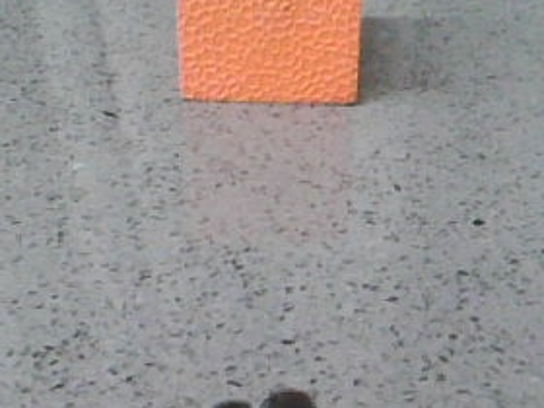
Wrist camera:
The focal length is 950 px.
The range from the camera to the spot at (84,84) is 0.33 meters.
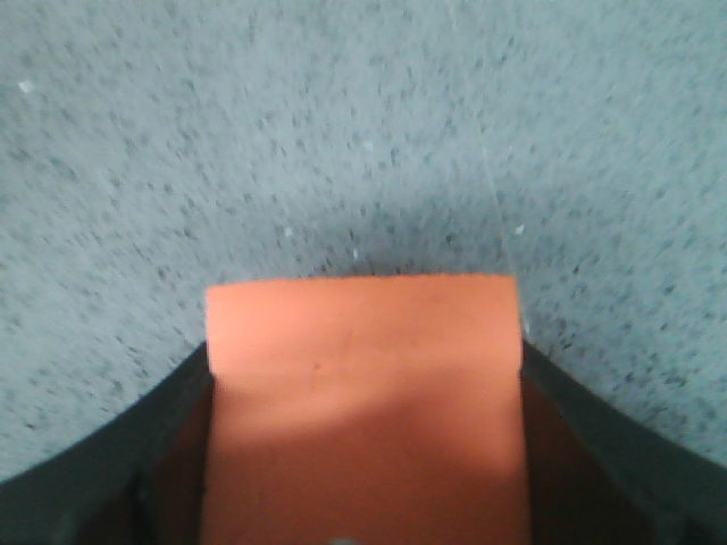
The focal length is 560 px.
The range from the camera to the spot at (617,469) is 0.07 meters.
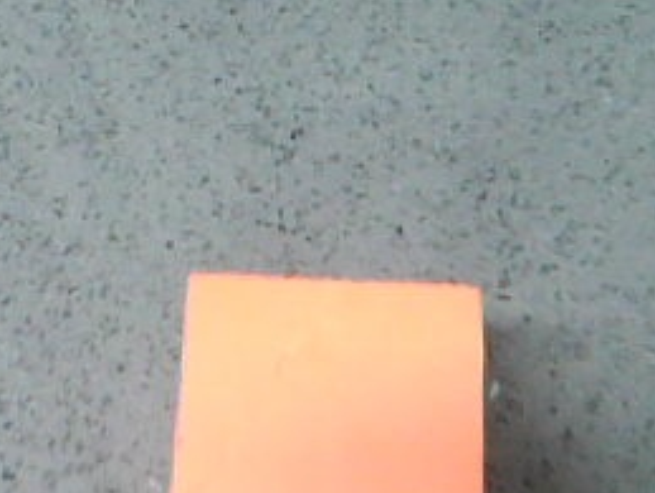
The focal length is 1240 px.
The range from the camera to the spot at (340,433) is 0.24 meters.
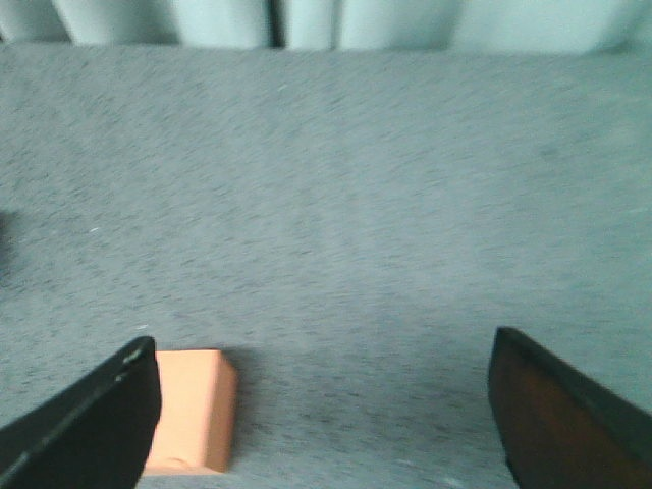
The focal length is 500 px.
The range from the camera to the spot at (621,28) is 0.45 meters.
